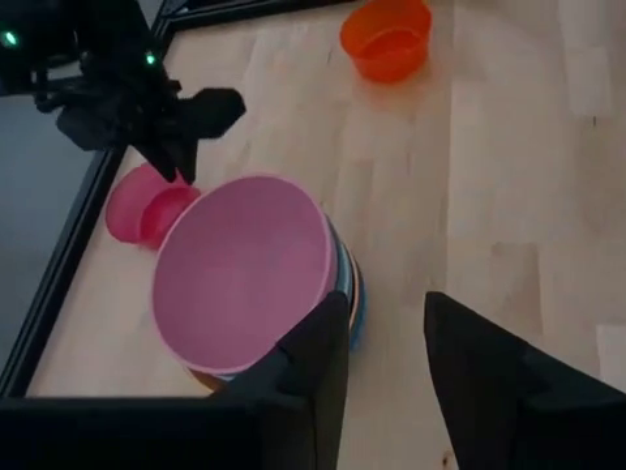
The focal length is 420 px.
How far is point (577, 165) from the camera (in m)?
0.435
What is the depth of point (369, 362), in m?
0.402
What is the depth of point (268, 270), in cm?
34.9
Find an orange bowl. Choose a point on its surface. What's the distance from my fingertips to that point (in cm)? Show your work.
Where the fingertips would meet: pixel (392, 313), depth: about 11.0 cm
Orange bowl: pixel (387, 38), depth: about 58.0 cm
Ahead = object depth - fingertip depth = 58.0 - 11.0 = 47.0 cm
Right of the fingertips: about 3.8 cm
Down from the fingertips: about -29.6 cm
Total distance = sqrt(ahead^2 + right^2 + down^2) = sqrt(47.0^2 + 3.8^2 + (-29.6)^2) = 55.7 cm
